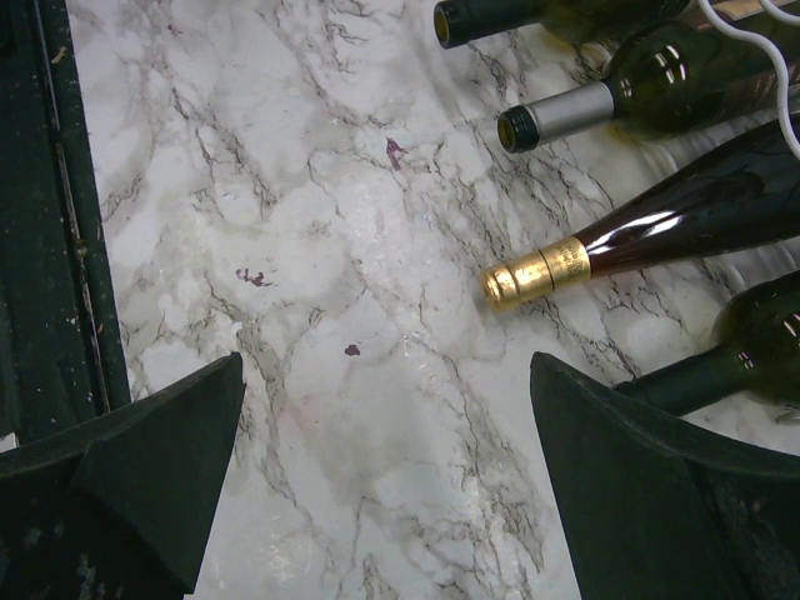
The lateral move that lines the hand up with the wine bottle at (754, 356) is 0.19 m to the right.
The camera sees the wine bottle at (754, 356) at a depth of 0.26 m.
